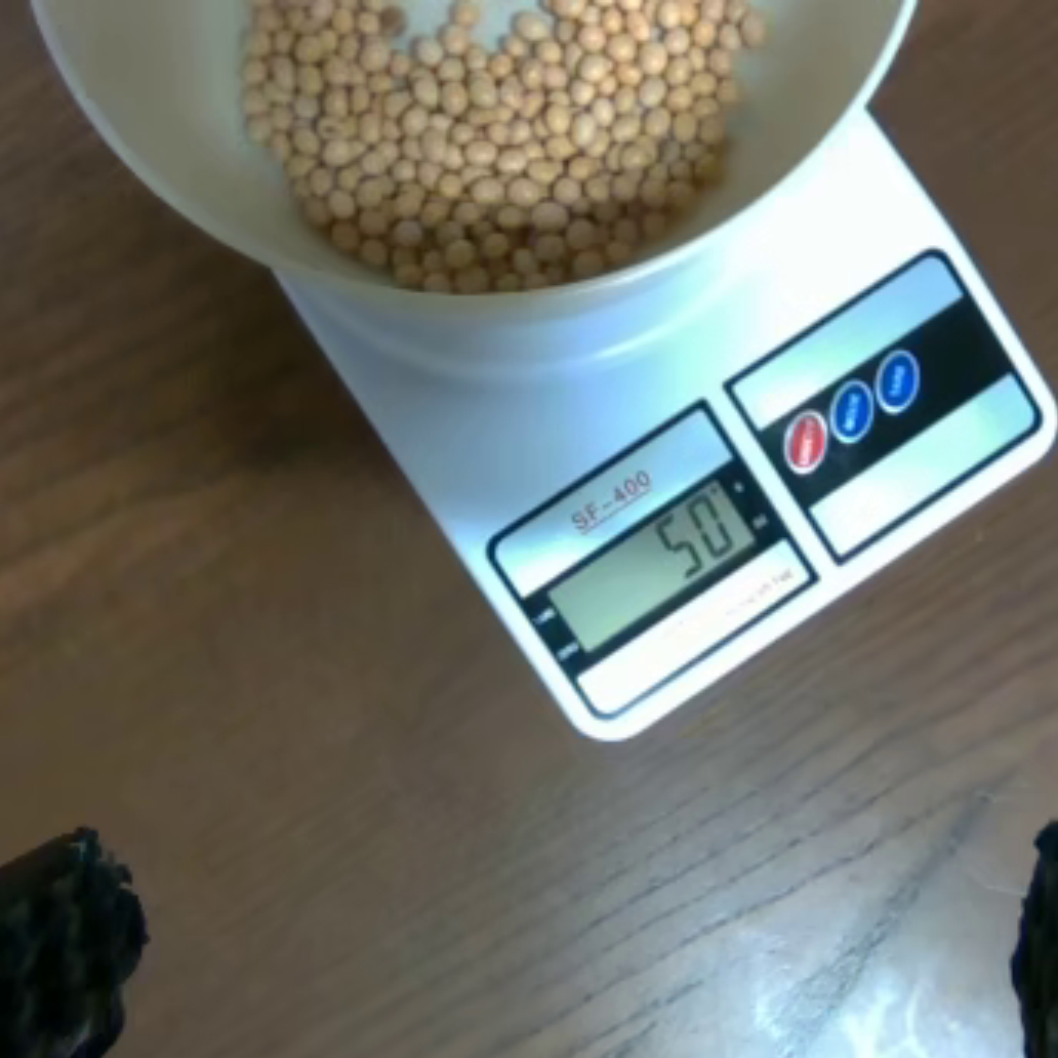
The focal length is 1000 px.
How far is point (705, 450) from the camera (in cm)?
25.3
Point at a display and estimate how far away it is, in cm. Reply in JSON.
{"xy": [696, 536], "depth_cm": 25.4}
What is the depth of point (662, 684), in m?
0.253
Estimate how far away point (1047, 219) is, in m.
0.279
